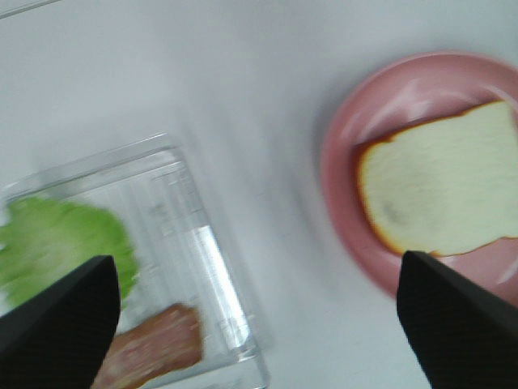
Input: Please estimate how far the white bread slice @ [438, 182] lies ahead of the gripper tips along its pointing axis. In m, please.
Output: 0.176 m
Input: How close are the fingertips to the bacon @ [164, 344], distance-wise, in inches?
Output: 9.4 in
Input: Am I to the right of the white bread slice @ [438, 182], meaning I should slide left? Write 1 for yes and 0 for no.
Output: 0
